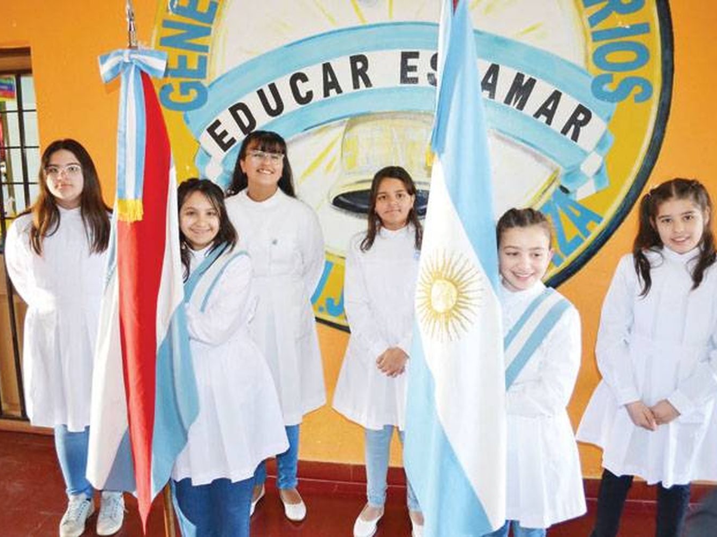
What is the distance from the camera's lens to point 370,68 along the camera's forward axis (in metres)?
2.59

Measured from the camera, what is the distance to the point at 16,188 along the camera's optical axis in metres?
3.25

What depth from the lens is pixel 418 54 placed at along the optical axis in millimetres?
2546

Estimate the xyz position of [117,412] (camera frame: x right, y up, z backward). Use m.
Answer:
(-0.71, -0.42, -1.74)

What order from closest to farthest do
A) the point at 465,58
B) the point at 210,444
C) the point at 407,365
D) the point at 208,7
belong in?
the point at 465,58, the point at 210,444, the point at 407,365, the point at 208,7

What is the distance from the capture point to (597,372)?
2676 millimetres

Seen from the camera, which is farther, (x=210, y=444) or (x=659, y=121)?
(x=659, y=121)

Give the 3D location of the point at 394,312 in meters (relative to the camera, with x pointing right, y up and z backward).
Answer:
(0.14, -0.17, -2.26)

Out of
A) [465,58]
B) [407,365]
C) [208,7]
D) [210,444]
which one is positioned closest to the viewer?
[465,58]

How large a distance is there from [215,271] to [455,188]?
0.79 m

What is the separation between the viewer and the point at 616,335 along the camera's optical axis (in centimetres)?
202

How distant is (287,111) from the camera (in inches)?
106

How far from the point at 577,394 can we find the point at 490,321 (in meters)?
1.43

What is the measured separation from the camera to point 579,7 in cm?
243

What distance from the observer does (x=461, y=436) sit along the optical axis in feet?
4.98

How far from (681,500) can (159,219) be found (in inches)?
76.1

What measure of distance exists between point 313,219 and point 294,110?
548mm

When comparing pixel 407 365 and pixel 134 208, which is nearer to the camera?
pixel 134 208

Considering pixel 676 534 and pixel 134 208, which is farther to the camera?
pixel 676 534

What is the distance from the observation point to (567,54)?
245 cm

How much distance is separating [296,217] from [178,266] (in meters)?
0.79

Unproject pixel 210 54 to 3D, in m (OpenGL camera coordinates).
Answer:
(-0.67, 0.97, -2.70)

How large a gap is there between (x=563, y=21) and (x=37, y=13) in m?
2.40
